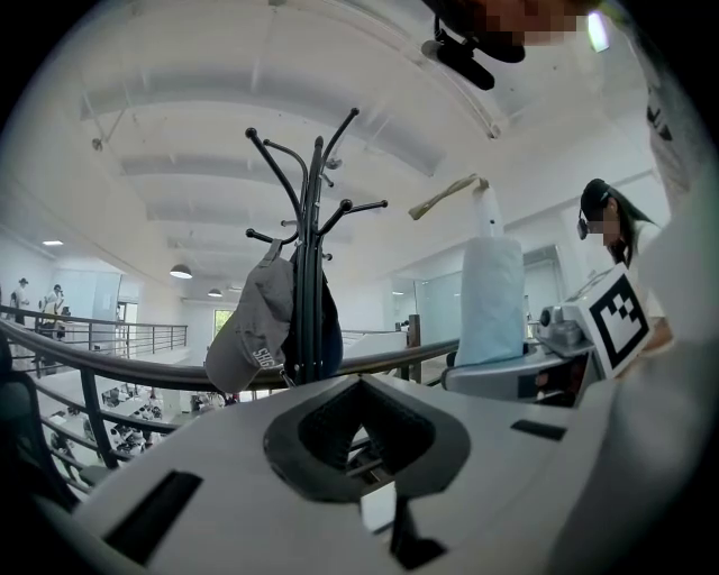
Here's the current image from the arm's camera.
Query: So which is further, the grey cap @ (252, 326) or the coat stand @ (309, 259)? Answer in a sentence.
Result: Measured from the camera, the farther of the grey cap @ (252, 326) and the coat stand @ (309, 259) is the coat stand.
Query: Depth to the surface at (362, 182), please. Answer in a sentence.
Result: The camera sees the surface at (362, 182) at a depth of 295.5 cm.
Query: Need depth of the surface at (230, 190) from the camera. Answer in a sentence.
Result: In this image, the depth of the surface at (230, 190) is roughly 267.3 cm.
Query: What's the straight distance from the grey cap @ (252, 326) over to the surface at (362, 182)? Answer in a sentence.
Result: The real-world distance between the grey cap @ (252, 326) and the surface at (362, 182) is approximately 344.3 cm.
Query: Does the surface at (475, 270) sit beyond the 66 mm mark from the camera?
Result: yes
